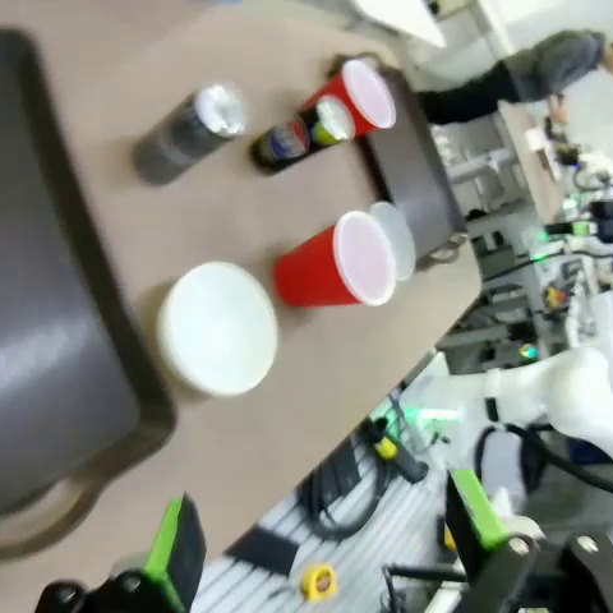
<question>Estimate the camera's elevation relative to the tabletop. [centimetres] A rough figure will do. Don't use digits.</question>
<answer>thirty-five centimetres</answer>
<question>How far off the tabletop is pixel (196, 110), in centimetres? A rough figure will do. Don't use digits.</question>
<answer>eleven centimetres</answer>
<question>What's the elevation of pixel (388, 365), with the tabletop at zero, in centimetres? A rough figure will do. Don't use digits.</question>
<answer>zero centimetres</answer>
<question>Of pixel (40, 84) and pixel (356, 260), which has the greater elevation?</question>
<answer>pixel (356, 260)</answer>
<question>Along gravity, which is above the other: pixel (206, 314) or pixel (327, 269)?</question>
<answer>pixel (327, 269)</answer>
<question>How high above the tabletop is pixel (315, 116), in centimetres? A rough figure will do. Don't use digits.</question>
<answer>eleven centimetres</answer>
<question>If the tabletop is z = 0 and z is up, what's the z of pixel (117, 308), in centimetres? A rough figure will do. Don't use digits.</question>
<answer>two centimetres</answer>
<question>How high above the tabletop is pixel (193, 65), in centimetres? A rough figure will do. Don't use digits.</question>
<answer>zero centimetres</answer>
